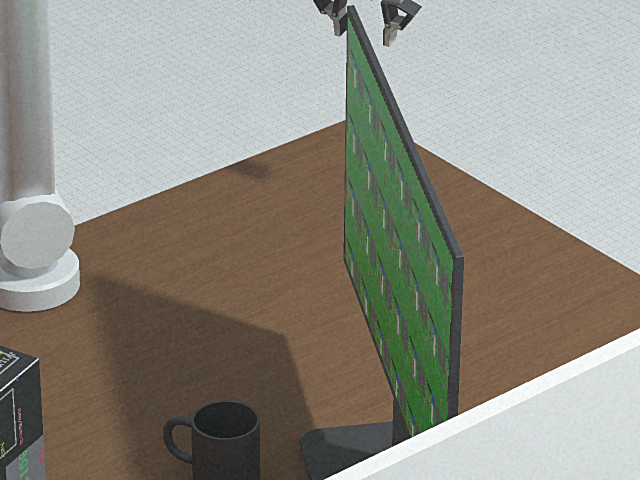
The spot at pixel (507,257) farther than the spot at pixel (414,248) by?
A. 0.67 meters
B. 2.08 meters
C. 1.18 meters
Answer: A
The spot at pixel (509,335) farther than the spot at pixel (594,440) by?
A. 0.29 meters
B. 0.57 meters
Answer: B
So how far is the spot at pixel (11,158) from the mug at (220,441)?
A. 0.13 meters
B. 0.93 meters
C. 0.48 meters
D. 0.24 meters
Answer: C
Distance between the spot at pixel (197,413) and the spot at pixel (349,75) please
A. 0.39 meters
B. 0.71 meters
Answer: A
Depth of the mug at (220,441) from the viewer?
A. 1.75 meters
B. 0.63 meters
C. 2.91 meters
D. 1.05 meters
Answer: C
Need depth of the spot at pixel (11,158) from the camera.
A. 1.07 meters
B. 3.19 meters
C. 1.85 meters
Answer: B
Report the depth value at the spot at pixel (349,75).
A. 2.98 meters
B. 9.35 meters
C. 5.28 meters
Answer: A
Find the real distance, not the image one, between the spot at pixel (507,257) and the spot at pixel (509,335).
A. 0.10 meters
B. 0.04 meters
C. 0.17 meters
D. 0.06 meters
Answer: C
